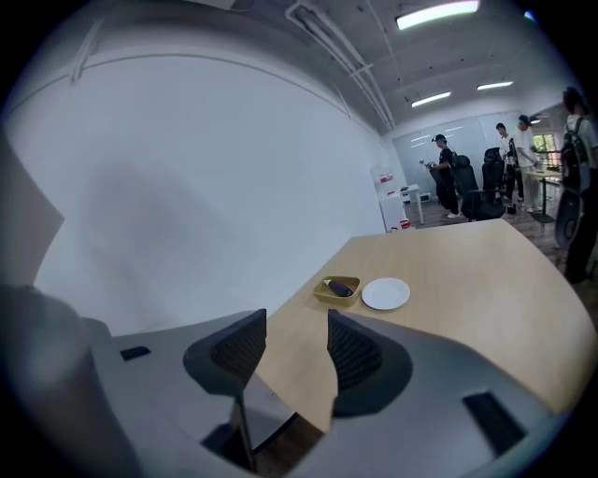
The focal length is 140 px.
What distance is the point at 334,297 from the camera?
44.8 cm

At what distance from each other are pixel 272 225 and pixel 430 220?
3194 millimetres

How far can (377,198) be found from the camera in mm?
1717

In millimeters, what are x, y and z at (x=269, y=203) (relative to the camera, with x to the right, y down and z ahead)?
(-124, -153, 579)

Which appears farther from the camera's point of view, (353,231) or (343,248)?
(353,231)

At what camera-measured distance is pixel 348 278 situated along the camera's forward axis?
50.7 centimetres

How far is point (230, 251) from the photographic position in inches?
17.86

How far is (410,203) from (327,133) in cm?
429.8

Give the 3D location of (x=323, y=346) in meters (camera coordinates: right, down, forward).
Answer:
(0.067, 0.287, 0.322)

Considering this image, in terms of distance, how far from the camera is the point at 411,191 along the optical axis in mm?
2214

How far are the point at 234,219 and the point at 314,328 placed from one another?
1.477 feet

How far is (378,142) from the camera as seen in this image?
2.78 metres

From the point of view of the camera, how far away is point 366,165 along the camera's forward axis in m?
1.60

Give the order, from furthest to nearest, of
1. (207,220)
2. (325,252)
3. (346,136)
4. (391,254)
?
(346,136)
(325,252)
(391,254)
(207,220)

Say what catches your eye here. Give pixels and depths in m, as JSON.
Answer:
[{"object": "eggplant", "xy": [338, 288], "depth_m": 0.480}]

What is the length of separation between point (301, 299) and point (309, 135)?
3.297 feet

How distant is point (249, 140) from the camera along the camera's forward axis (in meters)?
0.53

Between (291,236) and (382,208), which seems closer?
(291,236)
